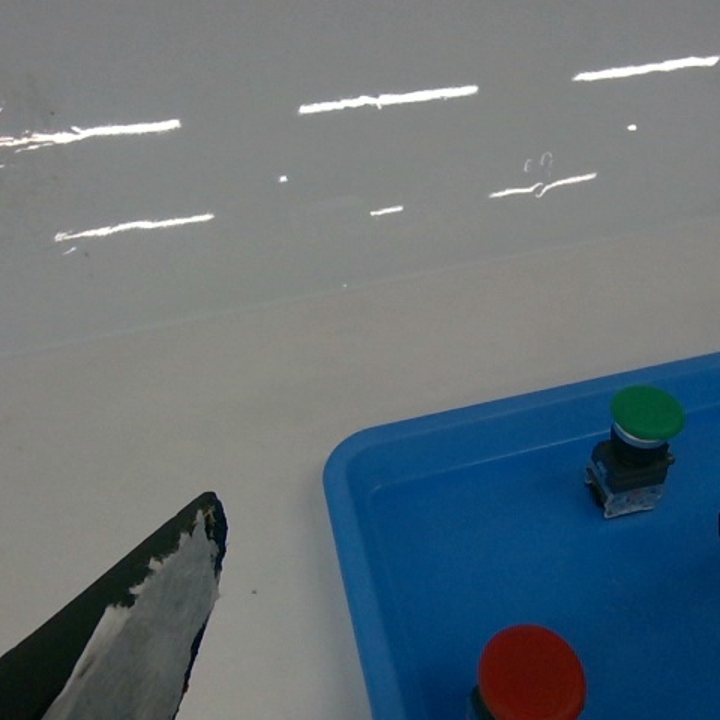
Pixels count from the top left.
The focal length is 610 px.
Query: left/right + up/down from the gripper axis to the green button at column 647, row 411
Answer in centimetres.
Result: Right 10 cm, then down 11 cm
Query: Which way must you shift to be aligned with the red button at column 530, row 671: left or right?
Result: Right
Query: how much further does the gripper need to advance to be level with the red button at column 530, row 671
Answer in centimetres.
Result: 5 cm
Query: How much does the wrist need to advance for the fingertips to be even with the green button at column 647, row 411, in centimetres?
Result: 18 cm
